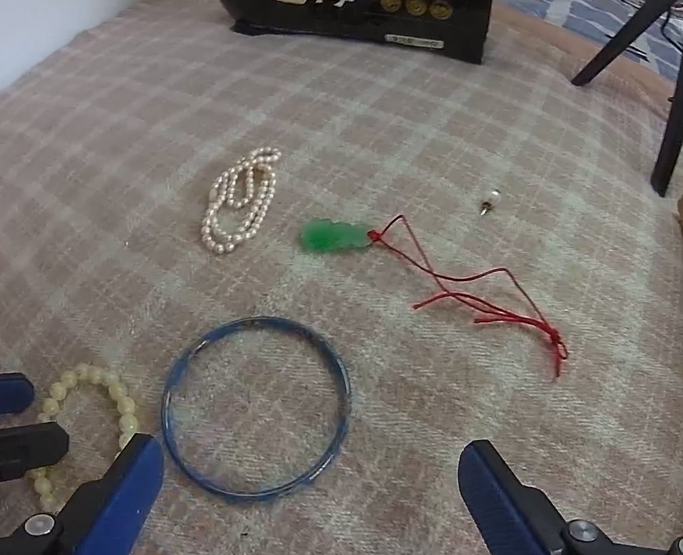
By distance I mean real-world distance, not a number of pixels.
How far is it from the spot at pixel (291, 276) over to the spot at pixel (23, 318)?
=> It's about 137 millimetres.
Tell me the distance between the spot at pixel (329, 166) and the spot at pixel (21, 379).
=> About 181 millimetres apart.
Now find how far the spot at pixel (109, 156) is from the spot at pixel (650, 424).
=> That's roughly 322 millimetres.
How far away from the viewer does the spot at pixel (291, 276) sit?
=> I'd estimate 179 millimetres.
please estimate depth for the spot at pixel (329, 166)
=> 219 millimetres or so.
